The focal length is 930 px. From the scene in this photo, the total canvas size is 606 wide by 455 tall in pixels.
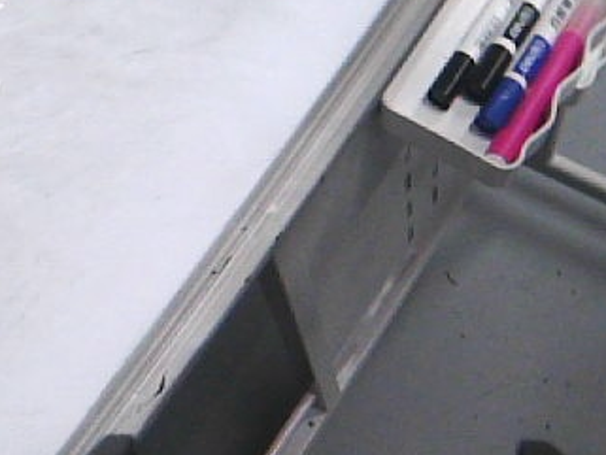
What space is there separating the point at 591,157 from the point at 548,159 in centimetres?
14.4

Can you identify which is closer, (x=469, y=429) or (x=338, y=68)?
(x=338, y=68)

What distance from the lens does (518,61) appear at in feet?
1.701

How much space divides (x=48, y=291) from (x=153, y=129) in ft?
0.201

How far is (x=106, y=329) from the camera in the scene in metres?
0.298

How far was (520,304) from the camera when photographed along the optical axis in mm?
1189

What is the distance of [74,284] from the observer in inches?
11.42

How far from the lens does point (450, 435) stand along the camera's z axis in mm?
1125

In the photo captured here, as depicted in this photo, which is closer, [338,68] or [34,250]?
[34,250]

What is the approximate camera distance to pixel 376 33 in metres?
0.351

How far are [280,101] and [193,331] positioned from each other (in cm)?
8.6

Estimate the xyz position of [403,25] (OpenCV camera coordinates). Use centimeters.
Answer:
(3.8, -7.7, 35.6)

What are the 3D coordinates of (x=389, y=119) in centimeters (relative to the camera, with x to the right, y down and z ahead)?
(4.8, -5.9, 50.8)

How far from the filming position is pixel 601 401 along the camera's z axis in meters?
1.128

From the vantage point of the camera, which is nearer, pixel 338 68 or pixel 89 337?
pixel 89 337

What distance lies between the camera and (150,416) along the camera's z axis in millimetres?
303

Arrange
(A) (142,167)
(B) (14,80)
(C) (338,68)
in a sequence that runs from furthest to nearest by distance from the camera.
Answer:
(C) (338,68) > (A) (142,167) > (B) (14,80)

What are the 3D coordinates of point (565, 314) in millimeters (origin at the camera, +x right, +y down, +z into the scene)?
(335, 111, 1179)

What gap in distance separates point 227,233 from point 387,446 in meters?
0.858

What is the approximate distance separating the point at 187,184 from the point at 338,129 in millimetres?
63

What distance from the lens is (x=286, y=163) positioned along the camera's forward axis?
1.091 feet

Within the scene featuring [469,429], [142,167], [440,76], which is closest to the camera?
[142,167]

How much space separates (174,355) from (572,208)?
1.017 meters
